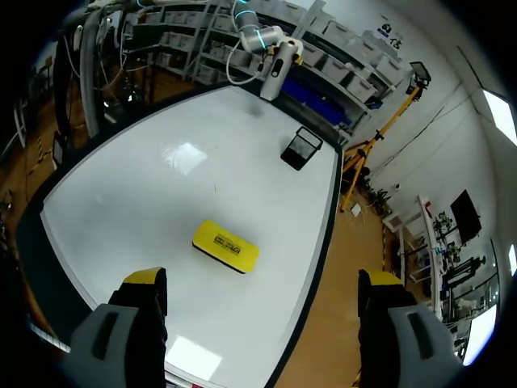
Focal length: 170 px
the yellow eraser seen at (x=224, y=246) distance from viewpoint - 26 centimeters.
the yellow eraser seen at (x=224, y=246) actual length - 11 centimeters.
